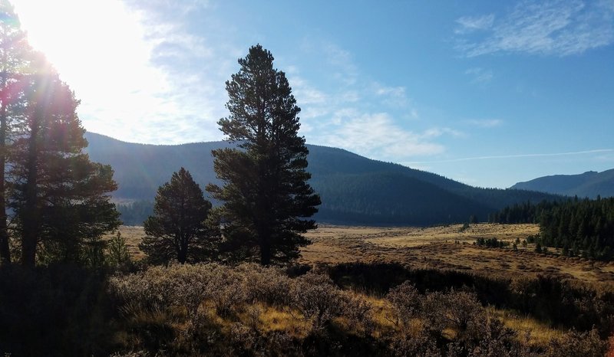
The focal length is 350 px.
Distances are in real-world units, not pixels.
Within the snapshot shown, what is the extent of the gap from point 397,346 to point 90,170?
1815 cm

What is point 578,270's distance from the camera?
4894cm

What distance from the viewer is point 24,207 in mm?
16484

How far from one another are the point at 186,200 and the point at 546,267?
158 feet

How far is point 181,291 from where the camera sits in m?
8.94

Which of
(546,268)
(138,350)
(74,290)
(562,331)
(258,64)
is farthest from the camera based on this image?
(546,268)

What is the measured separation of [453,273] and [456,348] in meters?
7.38

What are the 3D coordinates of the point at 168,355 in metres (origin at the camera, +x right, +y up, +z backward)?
(-2.55, -3.27, -6.52)

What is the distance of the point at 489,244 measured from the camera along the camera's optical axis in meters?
74.2

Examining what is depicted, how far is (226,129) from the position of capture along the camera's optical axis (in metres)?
22.5

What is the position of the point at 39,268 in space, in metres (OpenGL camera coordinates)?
(-9.76, -3.29, -12.91)

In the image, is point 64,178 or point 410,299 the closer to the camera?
point 410,299

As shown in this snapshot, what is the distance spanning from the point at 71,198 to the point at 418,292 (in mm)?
17205

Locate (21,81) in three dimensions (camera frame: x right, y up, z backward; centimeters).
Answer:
(-1352, 459, -1673)

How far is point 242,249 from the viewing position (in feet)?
75.2

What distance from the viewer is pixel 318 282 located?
35.8 ft

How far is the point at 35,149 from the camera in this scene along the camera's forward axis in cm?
1694

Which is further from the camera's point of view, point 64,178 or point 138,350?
point 64,178

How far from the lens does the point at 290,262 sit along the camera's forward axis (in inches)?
889

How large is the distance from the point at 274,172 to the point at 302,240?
4758 mm

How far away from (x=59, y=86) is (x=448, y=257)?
189 ft

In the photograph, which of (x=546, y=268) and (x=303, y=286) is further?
(x=546, y=268)

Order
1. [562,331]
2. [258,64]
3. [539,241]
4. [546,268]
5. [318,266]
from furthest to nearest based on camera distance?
[539,241], [546,268], [258,64], [318,266], [562,331]
